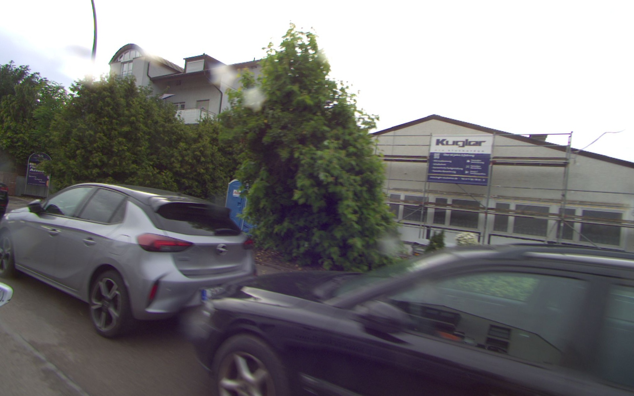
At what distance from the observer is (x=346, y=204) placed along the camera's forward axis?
19.4 feet

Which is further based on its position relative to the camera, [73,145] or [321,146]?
[73,145]

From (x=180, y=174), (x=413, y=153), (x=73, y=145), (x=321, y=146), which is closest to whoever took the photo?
(x=321, y=146)

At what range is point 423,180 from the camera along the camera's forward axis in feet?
51.1

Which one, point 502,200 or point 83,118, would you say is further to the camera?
point 502,200

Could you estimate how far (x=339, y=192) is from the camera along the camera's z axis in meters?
6.14

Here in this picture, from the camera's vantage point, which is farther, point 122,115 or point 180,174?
point 180,174

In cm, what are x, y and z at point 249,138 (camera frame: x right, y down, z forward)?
(-127, -122, 602)

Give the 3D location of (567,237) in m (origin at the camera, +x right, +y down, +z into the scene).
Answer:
(9.69, 1.16, 12.69)

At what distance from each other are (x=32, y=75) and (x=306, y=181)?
2501 cm

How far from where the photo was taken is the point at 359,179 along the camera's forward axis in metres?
6.25

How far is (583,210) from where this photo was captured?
12.5 meters

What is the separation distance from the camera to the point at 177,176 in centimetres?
1340

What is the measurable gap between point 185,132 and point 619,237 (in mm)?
17277

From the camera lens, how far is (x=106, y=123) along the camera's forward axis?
11103 millimetres

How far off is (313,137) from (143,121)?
9.22 metres

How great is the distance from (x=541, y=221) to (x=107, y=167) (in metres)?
16.5

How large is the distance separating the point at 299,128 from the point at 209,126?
32.7 ft

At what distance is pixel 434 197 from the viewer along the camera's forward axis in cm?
1525

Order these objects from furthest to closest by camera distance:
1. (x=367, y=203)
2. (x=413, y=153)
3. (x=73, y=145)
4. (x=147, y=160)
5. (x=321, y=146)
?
(x=413, y=153) > (x=147, y=160) > (x=73, y=145) > (x=367, y=203) > (x=321, y=146)

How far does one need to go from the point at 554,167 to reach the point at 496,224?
301cm

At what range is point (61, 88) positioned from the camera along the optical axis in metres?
16.2

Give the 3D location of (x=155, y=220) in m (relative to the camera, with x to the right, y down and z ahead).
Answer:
(-1.65, 0.13, 3.29)
